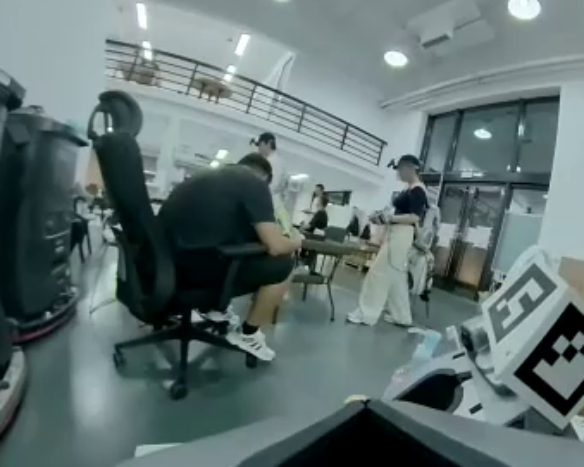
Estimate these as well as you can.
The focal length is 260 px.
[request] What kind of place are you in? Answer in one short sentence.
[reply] You are in a large indoor workspace with a smooth floor and a railed balcony above.
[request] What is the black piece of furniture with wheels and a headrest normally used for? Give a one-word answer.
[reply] Sitting
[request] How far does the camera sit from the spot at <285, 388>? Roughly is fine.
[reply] Approximately 110 cm.
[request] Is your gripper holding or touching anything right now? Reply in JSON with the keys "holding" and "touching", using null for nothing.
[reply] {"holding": null, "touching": null}
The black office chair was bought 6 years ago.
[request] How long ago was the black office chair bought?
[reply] 6 years ago
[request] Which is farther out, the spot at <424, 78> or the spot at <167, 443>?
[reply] The spot at <424, 78>.
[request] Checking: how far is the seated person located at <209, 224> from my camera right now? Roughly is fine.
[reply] Approximately 105 cm.
